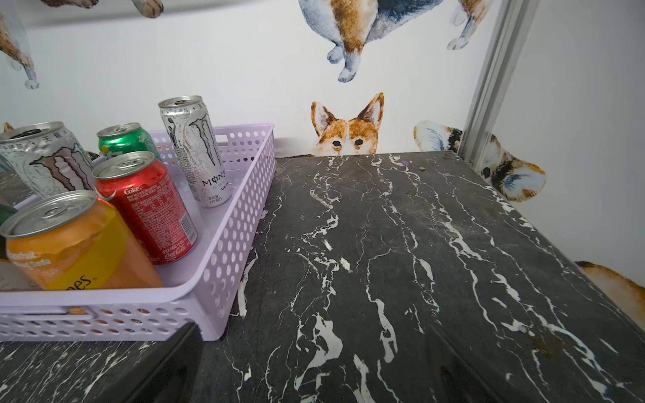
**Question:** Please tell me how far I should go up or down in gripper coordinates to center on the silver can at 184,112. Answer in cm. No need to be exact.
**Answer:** Up 6 cm

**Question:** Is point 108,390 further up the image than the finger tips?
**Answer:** No

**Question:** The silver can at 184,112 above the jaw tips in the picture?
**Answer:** Yes

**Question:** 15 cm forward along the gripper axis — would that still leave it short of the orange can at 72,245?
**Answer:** No

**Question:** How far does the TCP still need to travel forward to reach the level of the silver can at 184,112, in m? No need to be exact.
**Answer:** Roughly 0.24 m

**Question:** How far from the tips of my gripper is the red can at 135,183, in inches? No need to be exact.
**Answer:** Roughly 9 in

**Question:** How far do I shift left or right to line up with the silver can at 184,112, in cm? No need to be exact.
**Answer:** Left 16 cm

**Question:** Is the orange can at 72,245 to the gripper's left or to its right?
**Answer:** Left

